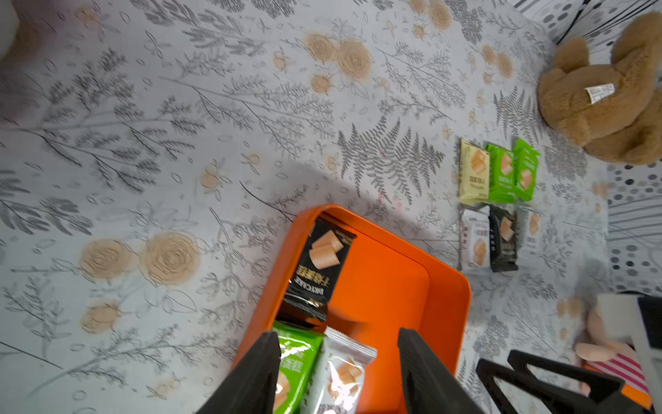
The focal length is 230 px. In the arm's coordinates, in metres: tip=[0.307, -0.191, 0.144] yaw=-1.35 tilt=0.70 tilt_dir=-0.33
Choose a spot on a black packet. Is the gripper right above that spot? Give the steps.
Black packet: at (311, 286)
Where the gripper would land: (289, 295)
Error right in the image ≈ 0.025 m
Error up in the image ≈ -0.002 m
Image right, in the arm's axes = (cos(yaw), sin(yaw)) = (cos(-1.35), sin(-1.35)) = (0.219, -0.976)
Image up, in the arm's axes = (-sin(yaw), cos(yaw)) = (0.976, 0.219)
Move = error right × image right + error up × image up = 0.025 × (0.219, -0.976) + (-0.002) × (0.976, 0.219) = (0.004, -0.025) m
Target = tip + move = (0.307, -0.191) + (0.004, -0.025) = (0.311, -0.216) m
Length of the move = √(0.004² + (-0.025)²) = 0.025 m
Lined up (within 0.02 m)? 0.025 ≥ 0.02, so no
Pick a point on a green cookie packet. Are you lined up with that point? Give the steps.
Green cookie packet: at (502, 171)
Where the gripper would land: (289, 295)
Error right in the image ≈ 0.323 m
Error up in the image ≈ 0.126 m
Image right, in the arm's axes = (cos(yaw), sin(yaw)) = (cos(-1.35), sin(-1.35)) = (0.219, -0.976)
Image up, in the arm's axes = (-sin(yaw), cos(yaw)) = (0.976, 0.219)
Move = error right × image right + error up × image up = 0.323 × (0.219, -0.976) + 0.126 × (0.976, 0.219) = (0.194, -0.288) m
Target = tip + move = (0.307, -0.191) + (0.194, -0.288) = (0.501, -0.479) m
Length of the move = √(0.194² + (-0.288)²) = 0.347 m
Lined up (within 0.02 m)? 0.347 ≥ 0.02, so no
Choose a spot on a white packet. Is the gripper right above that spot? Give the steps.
White packet: at (343, 358)
Where the gripper would land: (289, 295)
Error right in the image ≈ 0.055 m
Error up in the image ≈ -0.062 m
Image right, in the arm's axes = (cos(yaw), sin(yaw)) = (cos(-1.35), sin(-1.35)) = (0.219, -0.976)
Image up, in the arm's axes = (-sin(yaw), cos(yaw)) = (0.976, 0.219)
Move = error right × image right + error up × image up = 0.055 × (0.219, -0.976) + (-0.062) × (0.976, 0.219) = (-0.048, -0.067) m
Target = tip + move = (0.307, -0.191) + (-0.048, -0.067) = (0.259, -0.258) m
Length of the move = √((-0.048)² + (-0.067)²) = 0.082 m
Lined up (within 0.02 m)? 0.082 ≥ 0.02, so no
